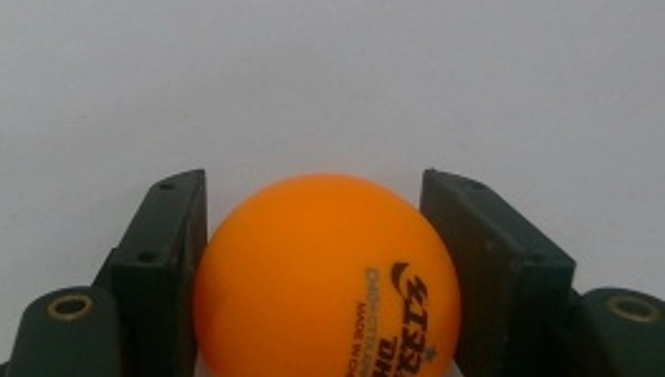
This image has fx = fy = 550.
The distance of the surface at (x=532, y=360) from the surface at (x=512, y=309) is about 0.8 cm.
A straight line from the surface at (x=104, y=221) to the surface at (x=600, y=82) would be 12.2 cm long.
Of the surface at (x=251, y=342) and the surface at (x=600, y=82), the camera is farther from the surface at (x=600, y=82).
Measured from the camera, the closer of the surface at (x=532, y=360) and the surface at (x=372, y=102) is the surface at (x=532, y=360).
The distance from the camera to the surface at (x=104, y=221) is 11.1 cm.
Depth comparison of the surface at (x=512, y=309) and the surface at (x=51, y=142): the farther is the surface at (x=51, y=142).
